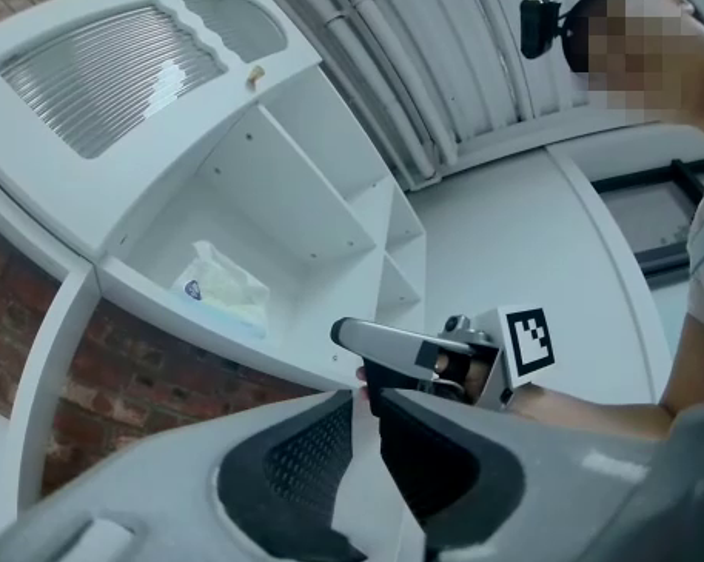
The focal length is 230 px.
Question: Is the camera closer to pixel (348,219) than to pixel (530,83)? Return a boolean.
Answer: true

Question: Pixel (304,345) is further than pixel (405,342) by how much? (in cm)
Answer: 36.0

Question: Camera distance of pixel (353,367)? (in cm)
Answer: 42.3

